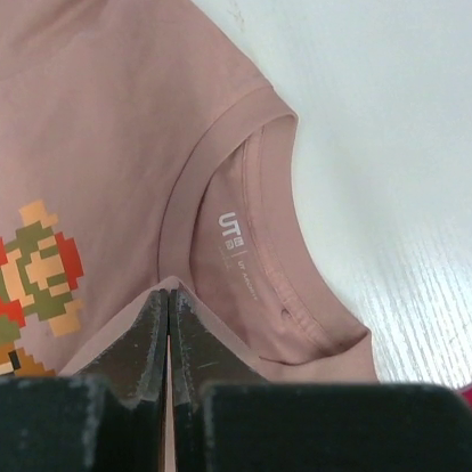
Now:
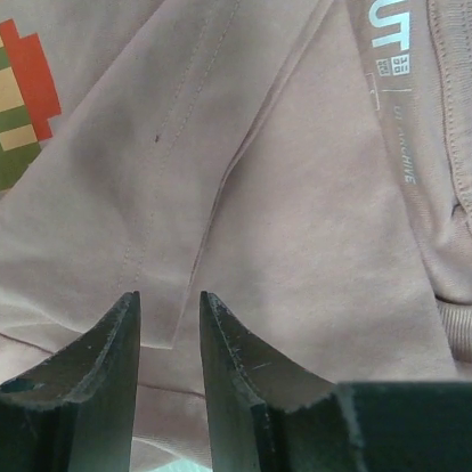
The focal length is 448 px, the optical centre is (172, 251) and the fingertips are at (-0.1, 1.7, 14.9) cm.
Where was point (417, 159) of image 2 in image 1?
[256, 287]
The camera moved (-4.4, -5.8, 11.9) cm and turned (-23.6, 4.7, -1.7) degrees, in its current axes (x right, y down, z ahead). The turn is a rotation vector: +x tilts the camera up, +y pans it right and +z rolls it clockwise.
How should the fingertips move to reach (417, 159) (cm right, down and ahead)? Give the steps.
Same point in image 1: (256, 287)
Lens distortion: small
Without the rotation = (256, 287) rotated by (23.6, -4.7, 1.7) degrees = (223, 99)
Disparity in x = 223 - 417 = -194 px
Pixels from centre = 223 - 172 = 51 px
Depth = (focal length * move right - pixels from centre * move ahead) / disparity = (448 * (-4.4) - 51 * 11.9) / (-194) = (-1971.2 - 606.9) / (-194) = -2578.1 / (-194) = 13.3 cm
Right of the camera = (x - centre x) * depth / focal length = (417 - 172) * 13.3 / 448 = 7.3 cm
Down from the camera = (y - centre y) * depth / focal length = (159 - 251) * 13.3 / 448 = -2.7 cm
From the fingertips = (right, down, depth) - fingertips = (7.3, -2.7, 13.3) - (-0.1, 1.7, 14.9) = (7.4, -4.4, -1.6) cm
Between the fingers? no
